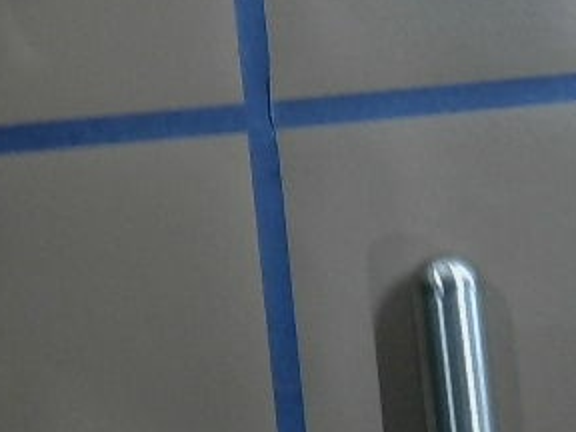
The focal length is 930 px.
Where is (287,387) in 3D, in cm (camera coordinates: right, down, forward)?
(0.0, 5.8, 31.7)

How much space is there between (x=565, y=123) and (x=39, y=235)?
0.595ft

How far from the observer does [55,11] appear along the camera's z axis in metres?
0.313

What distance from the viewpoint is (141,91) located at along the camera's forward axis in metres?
0.314

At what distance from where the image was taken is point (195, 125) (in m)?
0.314

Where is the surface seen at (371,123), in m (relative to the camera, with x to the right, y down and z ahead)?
(0.028, -0.032, 0.314)

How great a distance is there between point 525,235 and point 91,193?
14.7cm

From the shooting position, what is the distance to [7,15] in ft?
1.028

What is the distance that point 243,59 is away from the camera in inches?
12.33

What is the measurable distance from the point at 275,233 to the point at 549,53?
112 mm

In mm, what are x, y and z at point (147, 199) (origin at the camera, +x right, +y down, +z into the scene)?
(-47, -6, 316)

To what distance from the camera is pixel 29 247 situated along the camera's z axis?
0.317m

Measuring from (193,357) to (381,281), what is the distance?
68 mm

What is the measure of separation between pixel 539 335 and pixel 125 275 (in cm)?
14.3

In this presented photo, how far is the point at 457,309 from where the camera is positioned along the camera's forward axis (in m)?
0.310

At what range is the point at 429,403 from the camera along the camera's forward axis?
1.026 ft

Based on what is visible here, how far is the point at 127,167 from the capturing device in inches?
12.41
